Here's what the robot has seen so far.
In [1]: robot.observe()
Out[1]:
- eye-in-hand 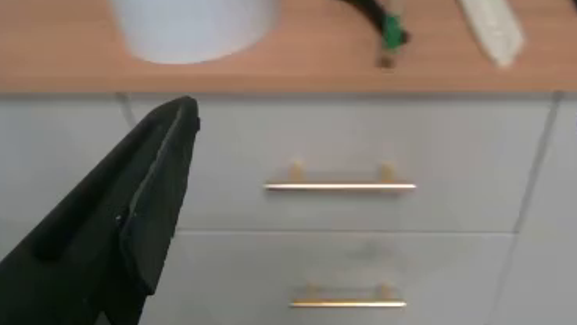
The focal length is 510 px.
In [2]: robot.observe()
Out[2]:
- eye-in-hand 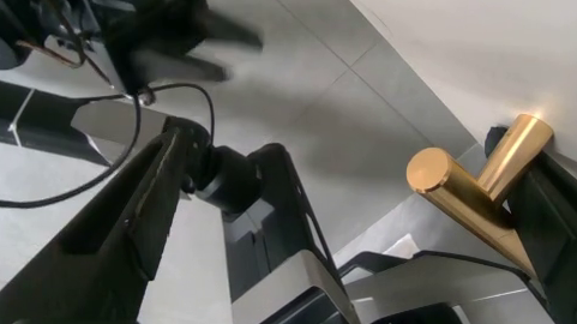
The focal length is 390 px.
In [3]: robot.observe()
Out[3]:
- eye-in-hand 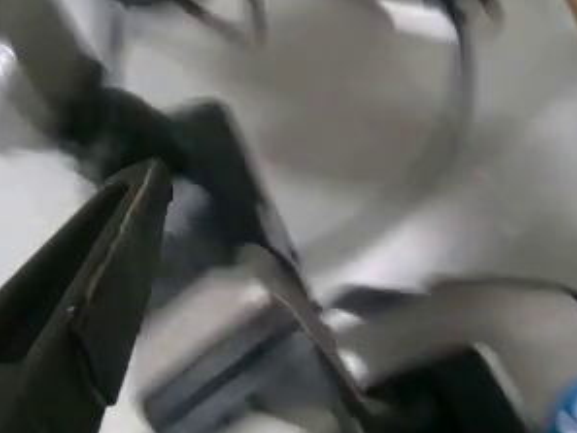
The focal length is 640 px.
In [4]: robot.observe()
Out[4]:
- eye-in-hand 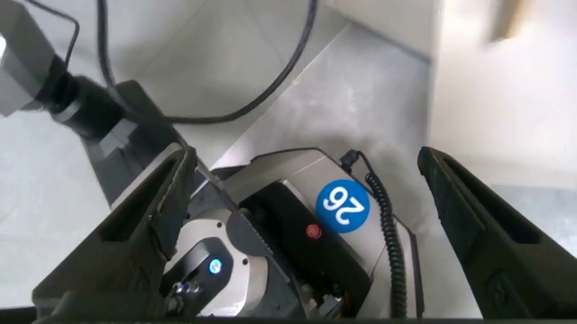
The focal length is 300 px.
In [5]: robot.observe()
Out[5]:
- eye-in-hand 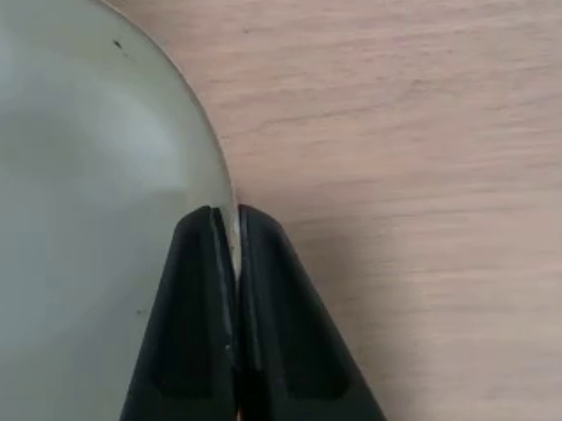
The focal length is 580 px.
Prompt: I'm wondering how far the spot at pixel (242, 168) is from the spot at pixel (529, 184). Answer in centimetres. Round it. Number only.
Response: 7

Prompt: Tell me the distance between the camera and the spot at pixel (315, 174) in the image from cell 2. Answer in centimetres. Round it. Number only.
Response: 83

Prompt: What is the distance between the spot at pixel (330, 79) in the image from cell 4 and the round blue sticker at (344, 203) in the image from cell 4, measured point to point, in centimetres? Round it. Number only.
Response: 51

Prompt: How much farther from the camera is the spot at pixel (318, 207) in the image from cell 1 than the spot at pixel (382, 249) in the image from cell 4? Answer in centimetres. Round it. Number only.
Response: 8

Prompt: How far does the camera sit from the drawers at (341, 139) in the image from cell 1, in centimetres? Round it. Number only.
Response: 49

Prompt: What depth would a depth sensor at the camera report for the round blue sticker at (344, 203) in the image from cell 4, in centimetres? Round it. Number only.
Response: 53

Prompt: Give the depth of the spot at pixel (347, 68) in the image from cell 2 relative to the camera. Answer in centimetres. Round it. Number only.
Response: 66

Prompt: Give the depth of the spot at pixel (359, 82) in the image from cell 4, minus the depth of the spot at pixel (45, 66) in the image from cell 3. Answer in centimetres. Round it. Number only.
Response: 45

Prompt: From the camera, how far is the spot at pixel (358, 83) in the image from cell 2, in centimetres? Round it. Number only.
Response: 69

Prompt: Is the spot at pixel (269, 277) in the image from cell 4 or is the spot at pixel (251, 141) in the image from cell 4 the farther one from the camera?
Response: spot at pixel (251, 141) in the image from cell 4

